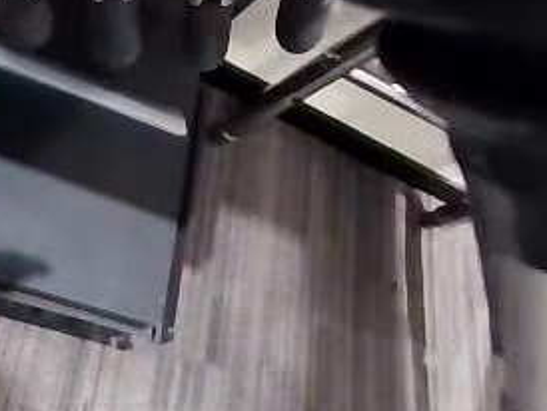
Operator: distance from camera to the spot at pixel (92, 122)? Roughly is fine. Answer in a sentence.
Robot: I'd estimate 0.56 m.
Operator: Which one is farther, camera-wise: the spot at pixel (428, 372) or the spot at pixel (532, 380)? Answer in a sentence.
Robot: It's the spot at pixel (428, 372).
Operator: Could you work out the distance between the spot at pixel (82, 306) and the spot at pixel (92, 122)? Roughly is fine. Answer in a sentence.
Robot: I'd say 0.18 m.
Operator: I'm wondering how far the spot at pixel (428, 372) is from the spot at pixel (46, 208). Roughly is fine. Tell me briefly.
Robot: Approximately 0.67 m.
